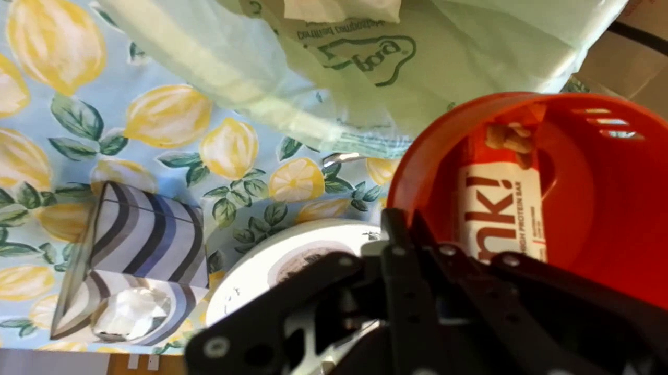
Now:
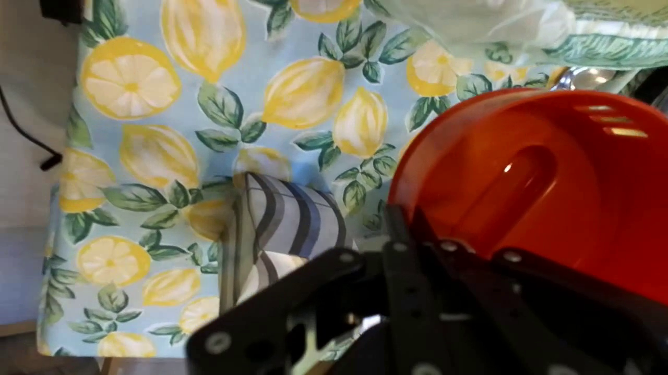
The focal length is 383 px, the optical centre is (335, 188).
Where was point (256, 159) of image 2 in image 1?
[117, 170]
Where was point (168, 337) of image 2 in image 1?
[16, 330]
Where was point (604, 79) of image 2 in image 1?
hidden
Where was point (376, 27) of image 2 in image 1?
hidden
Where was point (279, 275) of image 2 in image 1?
[112, 292]
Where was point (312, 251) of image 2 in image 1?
[152, 270]
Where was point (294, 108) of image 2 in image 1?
[159, 128]
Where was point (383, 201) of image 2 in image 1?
[255, 218]
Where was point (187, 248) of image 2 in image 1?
[38, 246]
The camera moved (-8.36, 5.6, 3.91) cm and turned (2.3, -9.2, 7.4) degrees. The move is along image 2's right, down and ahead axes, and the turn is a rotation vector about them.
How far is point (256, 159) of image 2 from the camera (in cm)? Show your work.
Match in image 1: (117, 170)
Lens distortion: small
With the camera's turn undone = (117, 170) rotated by (-2.3, 9.2, -7.4) degrees = (193, 209)
Shift in x = 193 − 256 = -63 px
Pixels from centre = 193 − 335 = -142 px
Depth = (focal length × move right − pixels from centre × move ahead) ÷ shift = (383 × (-8.36) − (-142) × 3.91) ÷ (-63) = (-3201.88 − (-555.22)) ÷ (-63) = -2646.66 ÷ (-63) = 42.0 cm
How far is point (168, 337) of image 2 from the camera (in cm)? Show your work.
Match in image 1: (16, 330)
Lens distortion: small
With the camera's turn undone = (16, 330) rotated by (-2.3, 9.2, -7.4) degrees = (123, 365)
Shift in x = 123 − 168 = -45 px
Pixels from centre = 123 − 335 = -212 px
Depth = (focal length × move right − pixels from centre × move ahead) ÷ shift = (383 × (-8.36) − (-212) × 3.91) ÷ (-45) = (-3201.88 − (-828.92)) ÷ (-45) = -2372.96 ÷ (-45) = 52.7 cm
